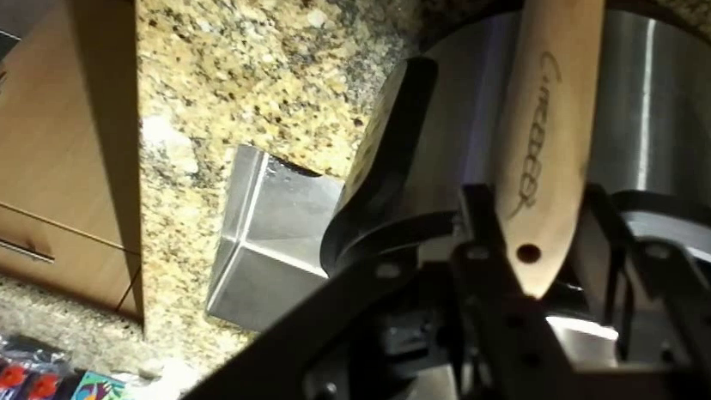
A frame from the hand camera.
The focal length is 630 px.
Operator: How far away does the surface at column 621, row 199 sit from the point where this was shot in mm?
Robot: ~219 millimetres
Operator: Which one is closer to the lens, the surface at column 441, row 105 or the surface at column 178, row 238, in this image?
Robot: the surface at column 441, row 105
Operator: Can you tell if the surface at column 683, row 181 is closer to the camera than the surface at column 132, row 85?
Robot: yes
